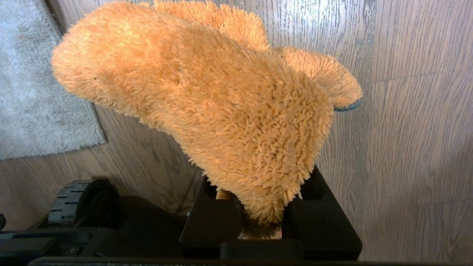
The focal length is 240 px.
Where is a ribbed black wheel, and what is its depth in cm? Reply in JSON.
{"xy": [71, 204], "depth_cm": 42.3}
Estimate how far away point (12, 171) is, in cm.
52.2
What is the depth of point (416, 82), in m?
0.445
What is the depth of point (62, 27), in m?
0.407
